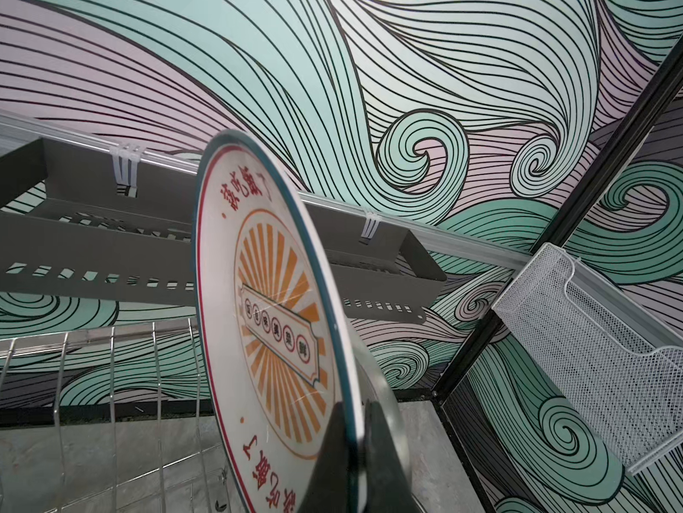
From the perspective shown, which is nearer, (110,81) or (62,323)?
(110,81)

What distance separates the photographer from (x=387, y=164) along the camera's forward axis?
39.5 cm

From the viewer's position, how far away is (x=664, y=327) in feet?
1.211

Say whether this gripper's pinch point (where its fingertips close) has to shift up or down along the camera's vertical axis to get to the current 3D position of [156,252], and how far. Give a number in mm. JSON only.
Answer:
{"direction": "up", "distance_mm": 52}

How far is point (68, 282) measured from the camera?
8.39 inches

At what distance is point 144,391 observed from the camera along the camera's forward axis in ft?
1.642

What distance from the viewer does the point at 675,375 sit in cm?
32.0

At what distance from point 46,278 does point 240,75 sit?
234mm

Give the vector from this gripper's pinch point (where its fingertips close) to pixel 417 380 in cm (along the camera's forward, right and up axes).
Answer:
(62.0, 18.9, -24.0)

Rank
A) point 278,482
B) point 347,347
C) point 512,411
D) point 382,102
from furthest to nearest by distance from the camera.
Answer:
1. point 512,411
2. point 382,102
3. point 278,482
4. point 347,347

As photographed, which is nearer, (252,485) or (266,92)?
(252,485)

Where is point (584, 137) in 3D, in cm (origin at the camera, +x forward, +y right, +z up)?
(44.5, 39.6, 18.1)

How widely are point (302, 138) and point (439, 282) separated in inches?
8.90

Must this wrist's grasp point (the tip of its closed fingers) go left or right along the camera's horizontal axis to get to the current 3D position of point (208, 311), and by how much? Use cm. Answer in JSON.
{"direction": "left", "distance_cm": 9.0}

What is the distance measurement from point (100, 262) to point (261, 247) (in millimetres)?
142

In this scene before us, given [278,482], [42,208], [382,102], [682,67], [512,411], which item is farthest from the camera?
[512,411]

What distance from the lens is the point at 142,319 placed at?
0.439 metres

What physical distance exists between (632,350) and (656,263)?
151mm

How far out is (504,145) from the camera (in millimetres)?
420

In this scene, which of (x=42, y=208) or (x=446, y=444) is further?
(x=446, y=444)

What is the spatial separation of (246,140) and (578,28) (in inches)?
19.02

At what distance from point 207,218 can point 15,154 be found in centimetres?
18.9

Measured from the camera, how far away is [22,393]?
44.1 cm

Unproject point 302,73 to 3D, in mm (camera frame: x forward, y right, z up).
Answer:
(316, -41, 188)

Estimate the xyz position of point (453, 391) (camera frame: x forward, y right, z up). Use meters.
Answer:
(0.717, 0.284, -0.317)

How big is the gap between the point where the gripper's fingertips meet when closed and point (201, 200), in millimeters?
142

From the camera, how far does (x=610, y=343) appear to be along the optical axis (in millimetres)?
372
